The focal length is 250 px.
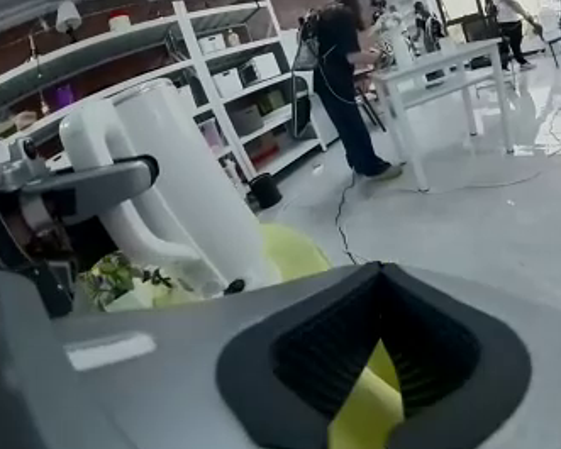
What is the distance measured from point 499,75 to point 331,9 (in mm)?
1097

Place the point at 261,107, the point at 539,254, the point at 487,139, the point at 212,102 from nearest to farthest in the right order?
the point at 539,254 < the point at 487,139 < the point at 212,102 < the point at 261,107

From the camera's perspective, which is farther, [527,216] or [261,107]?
[261,107]

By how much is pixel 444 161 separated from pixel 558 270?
44.55 inches

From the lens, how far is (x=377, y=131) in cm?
264.3

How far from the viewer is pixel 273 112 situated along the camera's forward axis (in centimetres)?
273.4

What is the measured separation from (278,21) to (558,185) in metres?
3.65

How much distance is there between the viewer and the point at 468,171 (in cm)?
126.3

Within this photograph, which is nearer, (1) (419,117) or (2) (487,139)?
(2) (487,139)

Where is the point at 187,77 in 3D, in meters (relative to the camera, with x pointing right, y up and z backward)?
(-1.064, 1.422, -2.491)

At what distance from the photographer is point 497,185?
1.04m

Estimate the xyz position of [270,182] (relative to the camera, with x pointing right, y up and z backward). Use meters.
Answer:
(-0.094, 0.357, -2.282)

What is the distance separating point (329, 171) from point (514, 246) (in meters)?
1.75

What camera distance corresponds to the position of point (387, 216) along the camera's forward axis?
55.69 inches

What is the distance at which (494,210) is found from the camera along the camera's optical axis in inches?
37.40

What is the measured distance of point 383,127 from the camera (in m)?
2.57

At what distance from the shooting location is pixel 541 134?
1042 millimetres

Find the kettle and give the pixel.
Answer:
(170, 165)
